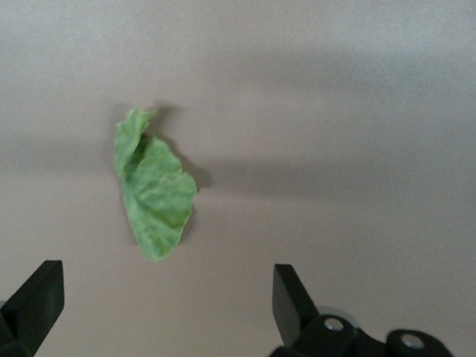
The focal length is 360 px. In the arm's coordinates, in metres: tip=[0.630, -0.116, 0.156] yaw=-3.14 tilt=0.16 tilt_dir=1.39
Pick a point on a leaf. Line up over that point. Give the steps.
Leaf: at (158, 190)
Where the gripper would land: (184, 180)
Error right in the picture ≈ -0.023 m
Error up in the picture ≈ -0.013 m
Picture right, in the arm's axes = (cos(yaw), sin(yaw)) = (cos(-3.14), sin(-3.14)) = (-1.000, -0.002)
Picture up, in the arm's axes = (-sin(yaw), cos(yaw)) = (0.002, -1.000)
Move = error right × picture right + error up × picture up = -0.023 × (-1.000, -0.002) + (-0.013) × (0.002, -1.000) = (0.023, 0.013) m
New position = tip + move = (0.630, -0.116) + (0.023, 0.013) = (0.653, -0.103) m
Length of the move = √(0.023² + 0.013²) = 0.026 m
Lined up already (within 0.02 m)? 0.026 ≥ 0.02, so no
